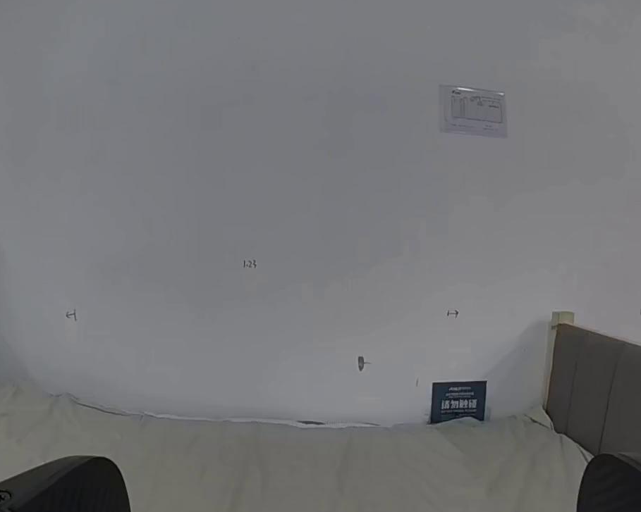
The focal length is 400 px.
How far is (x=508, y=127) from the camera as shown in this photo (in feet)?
3.793

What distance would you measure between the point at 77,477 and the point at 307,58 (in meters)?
1.308

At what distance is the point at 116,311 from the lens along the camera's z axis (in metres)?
1.200

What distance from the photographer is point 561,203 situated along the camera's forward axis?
1.144 meters

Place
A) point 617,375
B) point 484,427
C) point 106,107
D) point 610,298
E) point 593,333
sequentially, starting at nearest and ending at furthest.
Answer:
point 617,375 → point 593,333 → point 484,427 → point 610,298 → point 106,107

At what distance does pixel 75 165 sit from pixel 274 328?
0.896 metres

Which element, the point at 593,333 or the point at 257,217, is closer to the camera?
the point at 593,333

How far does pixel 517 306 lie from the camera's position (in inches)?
45.08

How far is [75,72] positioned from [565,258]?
185.0 centimetres

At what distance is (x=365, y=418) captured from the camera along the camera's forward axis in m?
1.156

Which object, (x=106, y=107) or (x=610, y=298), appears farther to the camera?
(x=106, y=107)

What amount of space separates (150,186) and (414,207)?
0.828 meters

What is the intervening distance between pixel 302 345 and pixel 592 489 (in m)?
1.126

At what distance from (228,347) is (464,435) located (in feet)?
2.412

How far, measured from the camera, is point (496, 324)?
1147 millimetres

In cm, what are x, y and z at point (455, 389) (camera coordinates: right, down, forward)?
(41.5, 41.5, 114.7)

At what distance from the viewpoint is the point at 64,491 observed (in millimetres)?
62

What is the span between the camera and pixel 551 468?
71.5 centimetres

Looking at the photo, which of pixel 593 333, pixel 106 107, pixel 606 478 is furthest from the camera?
pixel 106 107

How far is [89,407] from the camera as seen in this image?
1.060 meters

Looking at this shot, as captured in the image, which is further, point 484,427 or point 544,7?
point 544,7

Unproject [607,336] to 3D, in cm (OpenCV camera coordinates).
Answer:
(69.1, 19.7, 78.9)

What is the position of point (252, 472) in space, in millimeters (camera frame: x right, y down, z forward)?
(-158, 476, 798)
